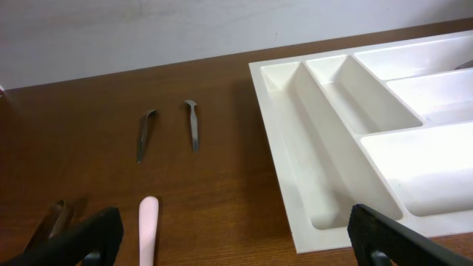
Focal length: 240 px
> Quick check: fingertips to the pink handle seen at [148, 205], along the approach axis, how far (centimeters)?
13.8
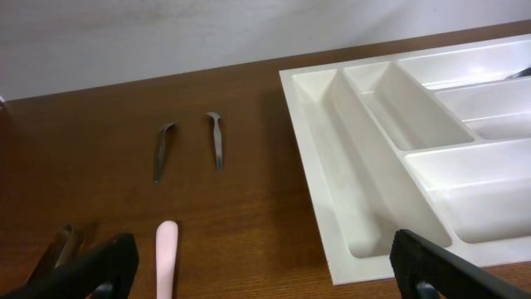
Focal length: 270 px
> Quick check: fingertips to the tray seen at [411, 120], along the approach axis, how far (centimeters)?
26.7
